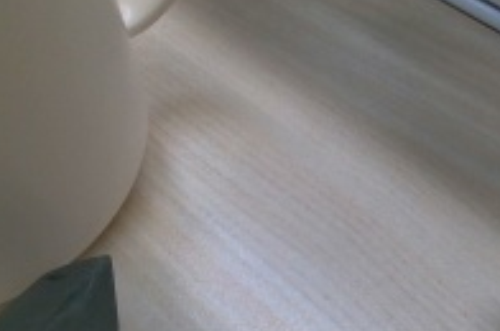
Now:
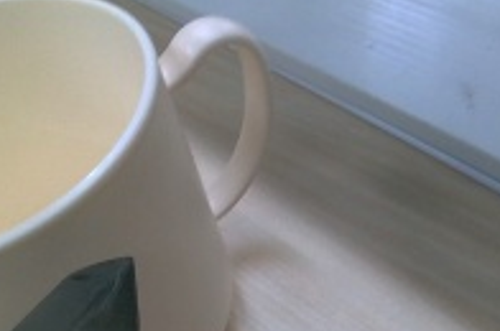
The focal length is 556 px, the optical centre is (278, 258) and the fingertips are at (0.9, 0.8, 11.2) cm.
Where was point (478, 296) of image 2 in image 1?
[499, 178]
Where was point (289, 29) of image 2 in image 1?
out of view
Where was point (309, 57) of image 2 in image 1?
out of view
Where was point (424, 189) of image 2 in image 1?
[433, 40]
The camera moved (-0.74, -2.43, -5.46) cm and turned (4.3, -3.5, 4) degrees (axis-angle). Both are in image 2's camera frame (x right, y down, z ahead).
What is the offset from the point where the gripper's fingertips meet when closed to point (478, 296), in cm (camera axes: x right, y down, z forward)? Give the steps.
In image 1: (499, 178)
Lens distortion: small
With the camera's turn undone = (499, 178) rotated by (-4.3, 3.5, -4) degrees = (532, 202)
Disparity in y = 202 - 296 = -94 px
Pixels from centre = 202 - 258 = -56 px
Depth = (focal length * move down - pixels from centre * move ahead) / disparity = (556 * (-2.43) - (-56) * (-5.46)) / (-94) = (-1351.08 - 305.76) / (-94) = -1656.84 / (-94) = 17.6 cm
Right of the camera = (x - centre x) * depth / focal length = (478 - 278) * 17.6 / 556 = 6.3 cm
Down from the camera = (y - centre y) * depth / focal length = (296 - 258) * 17.6 / 556 = 1.2 cm
From the fingertips = (right, down, depth) - fingertips = (6.3, 1.2, 17.6) - (0.9, 0.8, 11.2) = (5.4, 0.4, 6.4) cm
Between the fingers? no
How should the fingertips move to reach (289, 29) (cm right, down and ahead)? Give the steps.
In image 1: out of view, so can't triangulate
Depth by eye: about 23.8 cm
Right of the camera = (x - centre x) * depth / focal length = (289 - 278) * 23.8 / 556 = 0.5 cm
Down from the camera = (y - centre y) * depth / focal length = (29 - 258) * 23.8 / 556 = -9.8 cm
From the fingertips = (right, down, depth) - fingertips = (0.5, -9.8, 23.8) - (0.9, 0.8, 11.2) = (-0.4, -10.6, 12.6) cm
Between the fingers? no
